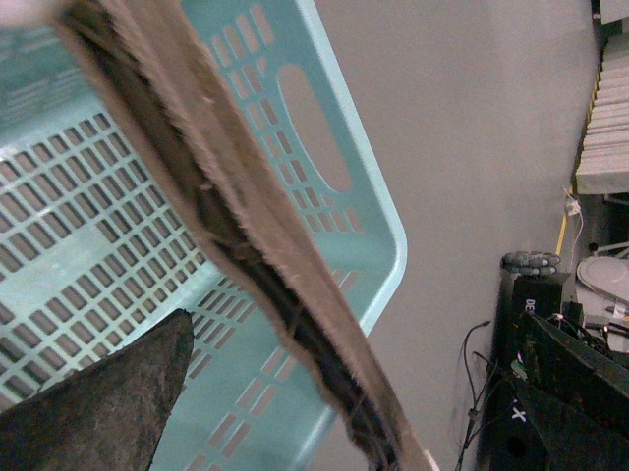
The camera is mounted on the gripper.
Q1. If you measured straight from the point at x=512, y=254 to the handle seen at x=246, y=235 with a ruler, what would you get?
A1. 117.4 centimeters

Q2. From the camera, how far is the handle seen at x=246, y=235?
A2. 8.0 centimeters

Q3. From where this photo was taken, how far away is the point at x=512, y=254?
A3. 110.1 centimeters

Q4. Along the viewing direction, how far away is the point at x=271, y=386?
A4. 28.3 centimeters

